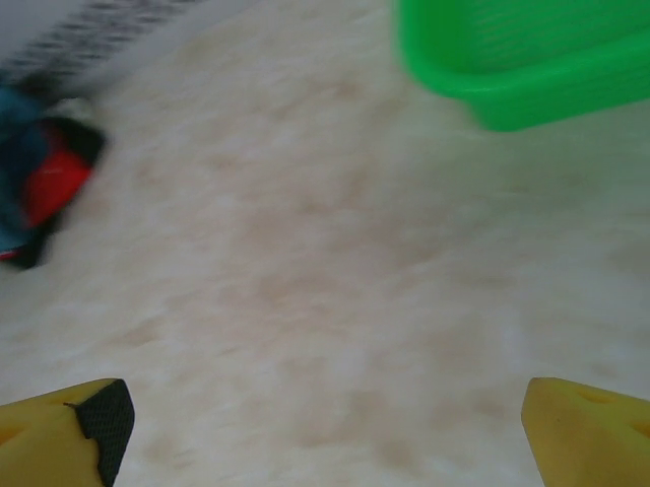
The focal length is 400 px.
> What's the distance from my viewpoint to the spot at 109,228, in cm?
about 49.8 cm
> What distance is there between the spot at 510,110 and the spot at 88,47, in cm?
about 59.6 cm
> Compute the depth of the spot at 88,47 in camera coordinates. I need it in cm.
about 57.6 cm
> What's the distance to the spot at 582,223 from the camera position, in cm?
about 26.1 cm
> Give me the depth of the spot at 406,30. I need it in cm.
about 25.7 cm
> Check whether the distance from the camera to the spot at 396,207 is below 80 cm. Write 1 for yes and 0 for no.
1
